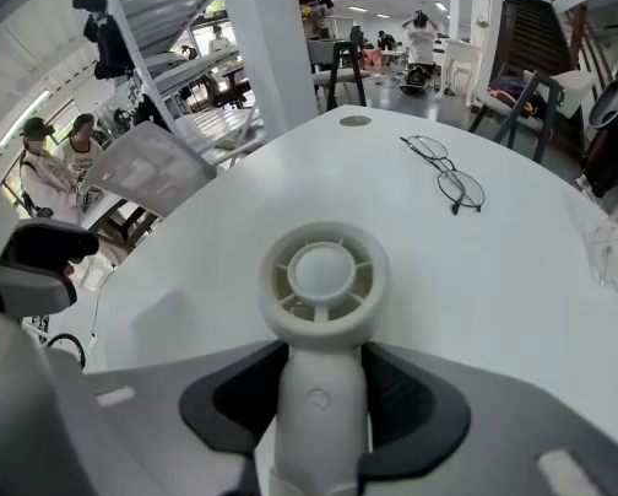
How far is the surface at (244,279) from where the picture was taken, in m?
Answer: Its depth is about 0.153 meters.
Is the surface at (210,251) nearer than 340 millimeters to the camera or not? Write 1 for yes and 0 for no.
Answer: 1
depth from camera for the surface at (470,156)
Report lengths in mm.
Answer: About 184 millimeters.
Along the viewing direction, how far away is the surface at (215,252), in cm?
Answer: Somewhere near 18.0 centimeters.
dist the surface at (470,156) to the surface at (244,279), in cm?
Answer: I'd say 31.8 centimeters.
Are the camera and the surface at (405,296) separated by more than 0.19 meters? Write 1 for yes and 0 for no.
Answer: 0
